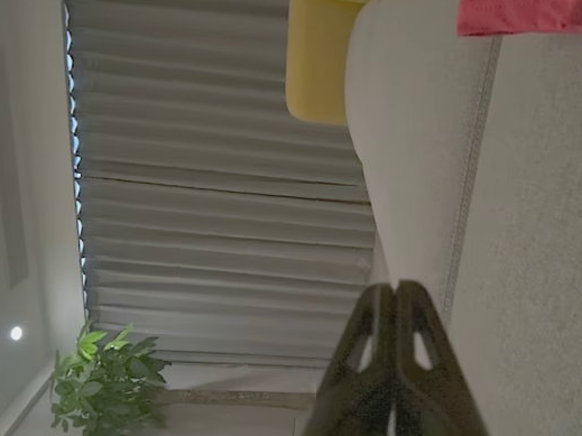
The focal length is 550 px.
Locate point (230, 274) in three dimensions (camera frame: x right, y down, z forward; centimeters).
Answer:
(-42.8, 41.1, 413.2)

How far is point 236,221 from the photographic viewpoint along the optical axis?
4000 mm

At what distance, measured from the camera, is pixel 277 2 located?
3.521 metres

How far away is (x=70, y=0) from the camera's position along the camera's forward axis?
11.901 feet

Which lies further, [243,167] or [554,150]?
[243,167]

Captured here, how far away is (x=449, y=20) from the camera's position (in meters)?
0.600

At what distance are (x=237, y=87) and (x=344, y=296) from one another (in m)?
1.623

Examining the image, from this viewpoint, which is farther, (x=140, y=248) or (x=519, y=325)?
(x=140, y=248)

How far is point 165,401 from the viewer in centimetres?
369.2

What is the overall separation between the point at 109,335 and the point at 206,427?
0.906 m

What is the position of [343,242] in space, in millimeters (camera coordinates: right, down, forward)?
(383, 177, 3983)

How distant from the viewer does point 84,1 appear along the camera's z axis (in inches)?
142.86

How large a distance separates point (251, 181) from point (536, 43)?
3.632 meters

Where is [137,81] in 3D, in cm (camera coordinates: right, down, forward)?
(-94.4, -85.5, 374.6)

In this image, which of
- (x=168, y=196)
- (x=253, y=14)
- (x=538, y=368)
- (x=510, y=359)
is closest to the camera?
(x=538, y=368)

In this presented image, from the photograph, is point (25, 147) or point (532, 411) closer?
point (532, 411)

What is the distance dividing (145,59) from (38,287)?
1.778 metres

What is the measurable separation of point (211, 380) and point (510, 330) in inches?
162.31

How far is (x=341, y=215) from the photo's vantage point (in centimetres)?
391.7

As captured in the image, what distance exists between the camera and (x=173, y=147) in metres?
3.861

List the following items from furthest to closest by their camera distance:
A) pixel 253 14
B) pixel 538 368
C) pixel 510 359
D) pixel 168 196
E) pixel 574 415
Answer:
pixel 168 196, pixel 253 14, pixel 510 359, pixel 538 368, pixel 574 415

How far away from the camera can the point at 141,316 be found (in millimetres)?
4297

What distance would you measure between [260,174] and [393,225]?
3.088 meters
